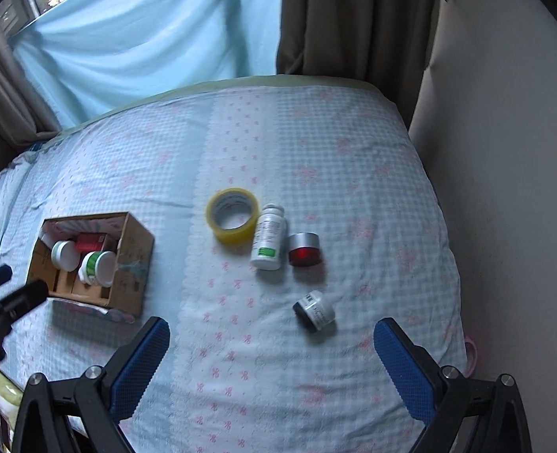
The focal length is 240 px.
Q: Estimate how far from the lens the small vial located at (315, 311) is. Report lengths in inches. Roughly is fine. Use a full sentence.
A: The depth of the small vial located at (315, 311) is 12 in.
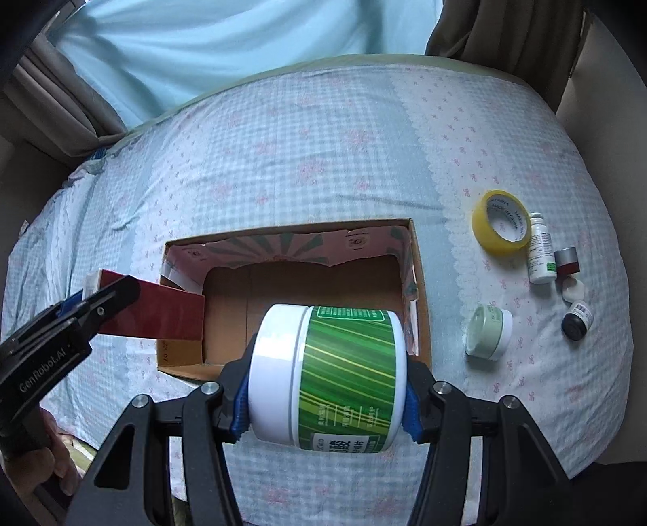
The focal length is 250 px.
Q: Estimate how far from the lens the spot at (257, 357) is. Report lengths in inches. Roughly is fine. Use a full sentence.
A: The depth of the spot at (257, 357) is 3 in.
